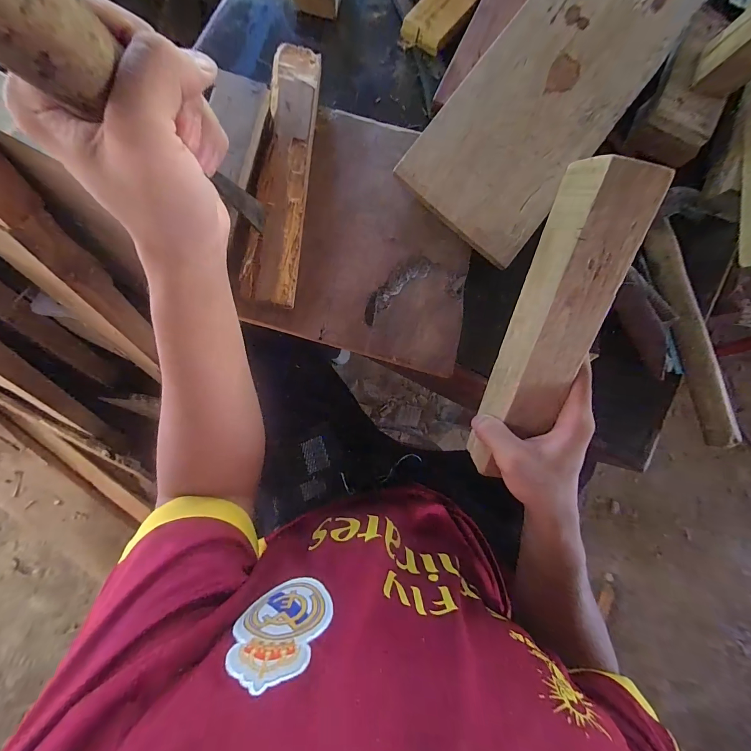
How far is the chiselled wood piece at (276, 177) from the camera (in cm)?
31.8
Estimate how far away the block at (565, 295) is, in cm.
27.3
